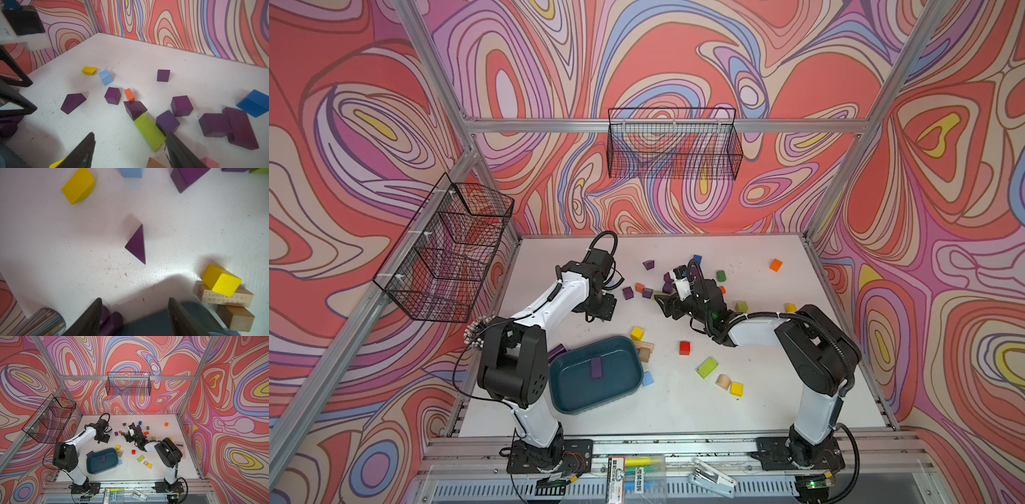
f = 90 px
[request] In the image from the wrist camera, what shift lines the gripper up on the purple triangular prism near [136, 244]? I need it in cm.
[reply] right by 0.2, then up by 3.2
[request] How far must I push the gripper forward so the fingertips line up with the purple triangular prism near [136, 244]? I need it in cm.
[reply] 6.4
